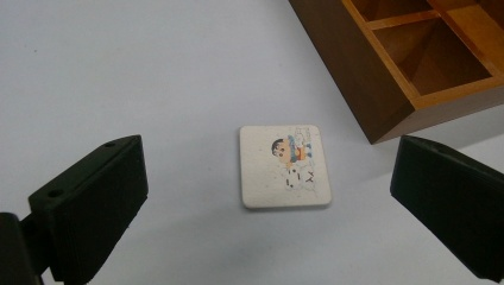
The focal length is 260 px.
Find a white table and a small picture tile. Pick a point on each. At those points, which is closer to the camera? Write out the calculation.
White table: pixel (120, 71), depth ≈ 19.8 cm
Small picture tile: pixel (283, 166), depth ≈ 17.1 cm
Depths: 17.1 < 19.8
Answer: small picture tile
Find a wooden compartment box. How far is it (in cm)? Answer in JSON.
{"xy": [382, 77], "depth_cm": 16.0}
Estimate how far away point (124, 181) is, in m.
0.077
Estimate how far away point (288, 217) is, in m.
0.163
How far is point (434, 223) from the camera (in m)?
0.078
